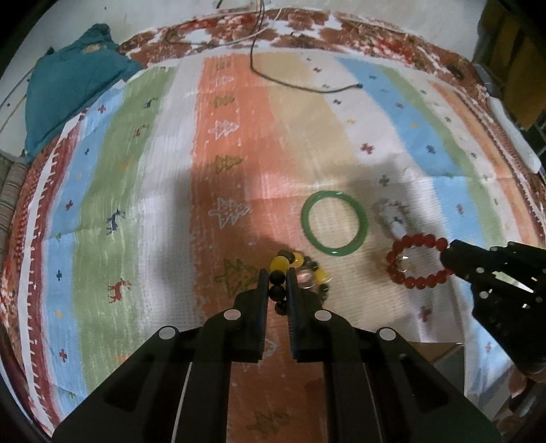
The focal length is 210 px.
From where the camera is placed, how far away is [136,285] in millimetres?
173

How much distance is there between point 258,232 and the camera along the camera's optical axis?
205 millimetres

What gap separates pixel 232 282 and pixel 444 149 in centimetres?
41.6

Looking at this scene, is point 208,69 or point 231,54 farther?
point 231,54

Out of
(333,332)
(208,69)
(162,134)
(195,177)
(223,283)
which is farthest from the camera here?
(208,69)

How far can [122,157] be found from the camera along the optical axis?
0.234m

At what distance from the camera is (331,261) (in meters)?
0.199

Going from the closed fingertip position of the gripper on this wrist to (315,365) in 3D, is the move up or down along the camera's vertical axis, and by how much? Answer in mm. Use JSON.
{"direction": "down", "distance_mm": 94}

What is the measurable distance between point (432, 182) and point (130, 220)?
1.317 ft

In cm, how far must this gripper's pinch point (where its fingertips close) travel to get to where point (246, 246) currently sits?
7.5

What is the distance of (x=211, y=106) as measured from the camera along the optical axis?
10.85 inches

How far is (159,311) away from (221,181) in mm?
153

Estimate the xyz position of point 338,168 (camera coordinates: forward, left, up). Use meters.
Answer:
(0.242, -0.075, 0.069)

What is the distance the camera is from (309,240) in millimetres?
206

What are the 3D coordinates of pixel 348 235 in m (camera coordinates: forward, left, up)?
(0.211, -0.075, -0.012)

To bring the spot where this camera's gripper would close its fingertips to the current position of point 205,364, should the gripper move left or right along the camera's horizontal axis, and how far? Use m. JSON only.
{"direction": "left", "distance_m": 0.021}

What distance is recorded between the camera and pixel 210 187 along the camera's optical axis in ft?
0.721

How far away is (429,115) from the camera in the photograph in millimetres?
326

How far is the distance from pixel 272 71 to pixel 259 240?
337mm

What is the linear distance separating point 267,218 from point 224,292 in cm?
8.3

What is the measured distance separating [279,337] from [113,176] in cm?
28.8

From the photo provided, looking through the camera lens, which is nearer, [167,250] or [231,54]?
[167,250]

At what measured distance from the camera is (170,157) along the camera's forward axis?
233mm

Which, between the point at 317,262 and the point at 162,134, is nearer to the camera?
the point at 317,262

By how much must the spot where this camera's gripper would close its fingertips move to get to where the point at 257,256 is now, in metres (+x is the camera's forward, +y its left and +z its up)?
(0.065, 0.018, 0.005)

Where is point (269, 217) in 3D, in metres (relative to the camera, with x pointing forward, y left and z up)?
(0.212, 0.007, 0.007)

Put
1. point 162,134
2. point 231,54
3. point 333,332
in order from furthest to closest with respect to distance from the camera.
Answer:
point 231,54 > point 162,134 > point 333,332
